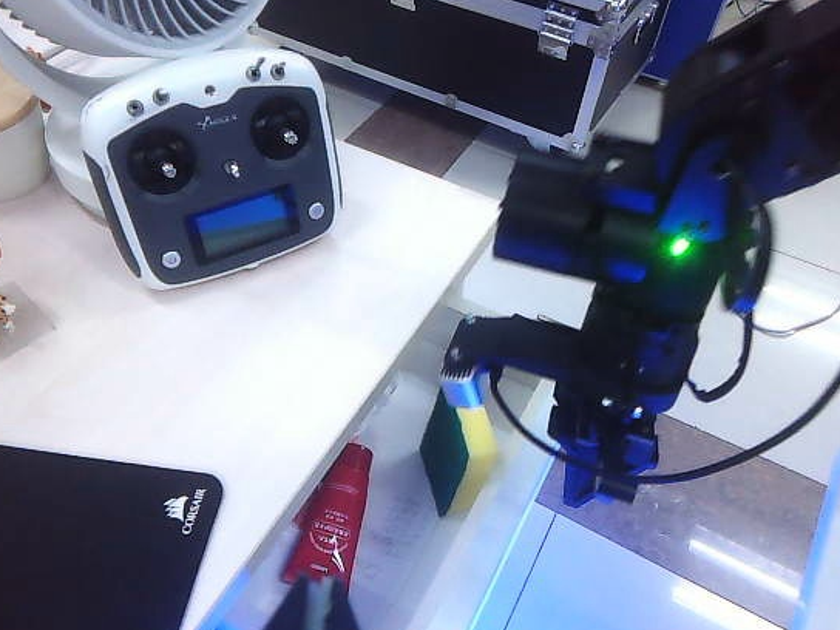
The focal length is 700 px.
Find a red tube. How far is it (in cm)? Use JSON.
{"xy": [331, 518], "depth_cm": 57.6}
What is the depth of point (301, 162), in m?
0.533
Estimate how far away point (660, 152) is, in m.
0.308
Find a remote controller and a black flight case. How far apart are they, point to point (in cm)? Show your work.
Remote controller: pixel (221, 167), depth ≈ 50.1 cm
Black flight case: pixel (496, 16), depth ≈ 167.4 cm
Difference in the image plane ≈ 70.6 cm
Depth difference = 167.4 - 50.1 = 117.3 cm
Straight-line distance = √(difference in the image plane² + depth difference²) = √(70.6² + 117.3²) = 136.9 cm
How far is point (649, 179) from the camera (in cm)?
30.8
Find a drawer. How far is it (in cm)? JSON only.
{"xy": [507, 539], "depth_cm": 46.0}
